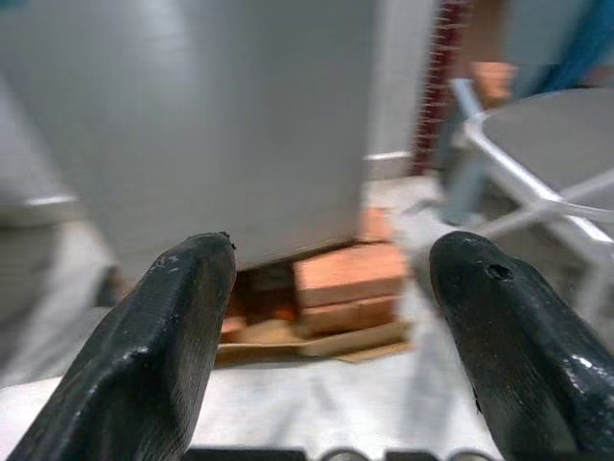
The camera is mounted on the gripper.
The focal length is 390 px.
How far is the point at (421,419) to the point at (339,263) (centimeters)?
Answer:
about 33.5 centimeters
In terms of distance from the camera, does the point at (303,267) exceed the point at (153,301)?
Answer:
yes
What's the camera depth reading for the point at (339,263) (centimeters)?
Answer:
about 76.1 centimeters
